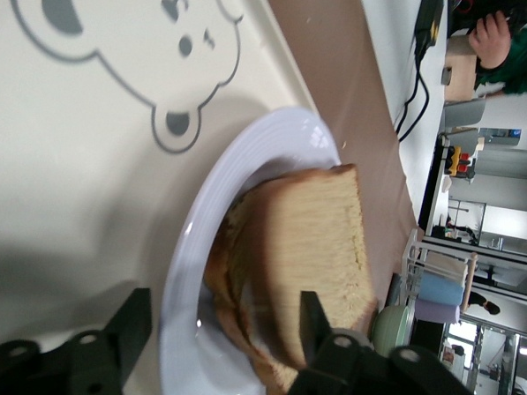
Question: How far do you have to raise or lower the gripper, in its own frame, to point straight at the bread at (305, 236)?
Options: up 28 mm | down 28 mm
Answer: up 28 mm

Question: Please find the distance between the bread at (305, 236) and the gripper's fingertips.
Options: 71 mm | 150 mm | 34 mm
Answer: 71 mm

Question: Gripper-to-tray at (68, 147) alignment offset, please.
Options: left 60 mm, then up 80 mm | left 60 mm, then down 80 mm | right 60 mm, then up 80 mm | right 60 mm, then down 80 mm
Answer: left 60 mm, then up 80 mm

